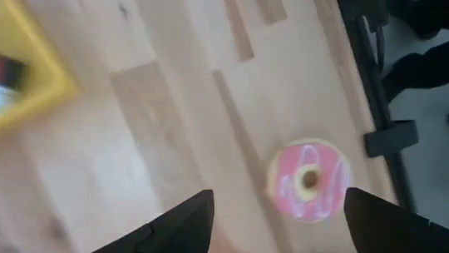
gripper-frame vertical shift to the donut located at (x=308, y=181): down 57 millimeters
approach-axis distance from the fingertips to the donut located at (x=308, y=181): 134 millimeters
